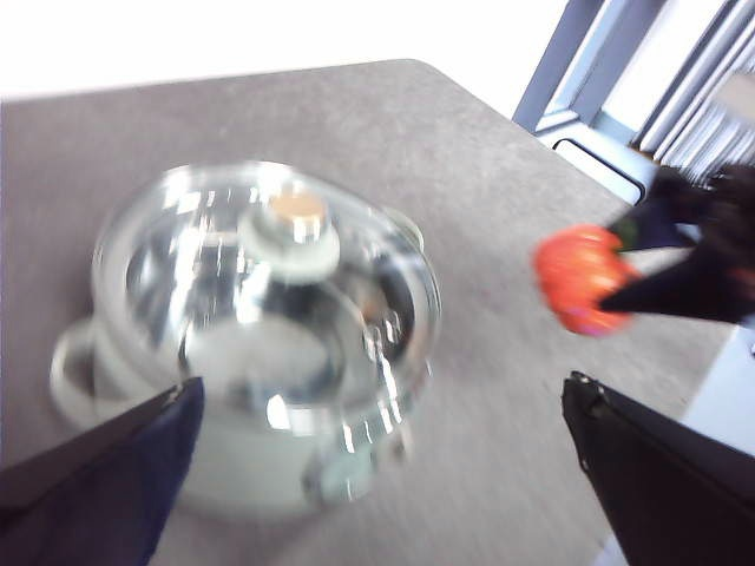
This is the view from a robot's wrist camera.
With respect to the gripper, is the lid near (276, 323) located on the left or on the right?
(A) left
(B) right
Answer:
(A) left
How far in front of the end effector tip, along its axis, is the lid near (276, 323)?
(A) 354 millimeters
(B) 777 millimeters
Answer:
(A) 354 millimeters
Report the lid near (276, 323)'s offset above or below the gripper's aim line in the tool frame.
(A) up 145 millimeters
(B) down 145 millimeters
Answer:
(B) down 145 millimeters
